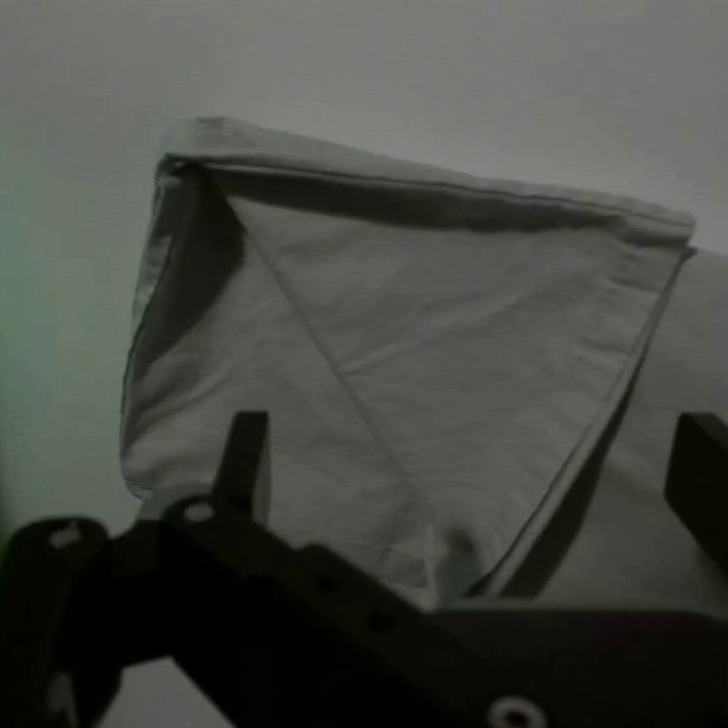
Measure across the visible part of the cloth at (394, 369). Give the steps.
Actual size: about 18.3 cm
Edges: (134, 318), (614, 412)
Size in pixels = sqrt((614 - 134)^2 + (412 - 318)^2) = 489 px
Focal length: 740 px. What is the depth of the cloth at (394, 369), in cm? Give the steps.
Depth = focal length * actual size / size in pixels = 740 * 18.3 / 489 = 27.7 cm
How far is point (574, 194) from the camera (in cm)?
23.7
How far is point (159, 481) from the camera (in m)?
0.32
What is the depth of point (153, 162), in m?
0.31
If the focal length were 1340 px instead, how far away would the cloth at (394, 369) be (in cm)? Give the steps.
Depth = focal length * actual size / size in pixels = 1340 * 18.3 / 489 = 50.1 cm
